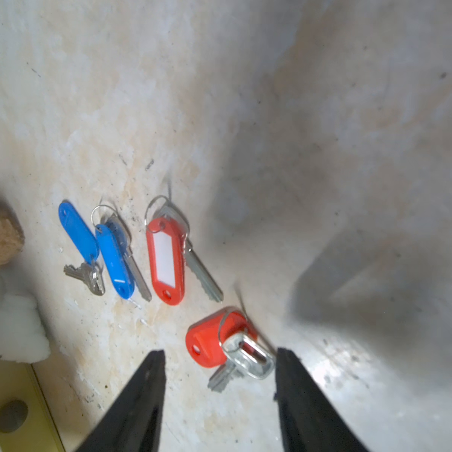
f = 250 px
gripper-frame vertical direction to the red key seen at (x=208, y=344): Down
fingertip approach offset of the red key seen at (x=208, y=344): 30 millimeters
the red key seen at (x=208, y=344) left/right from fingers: Left by 3 millimeters
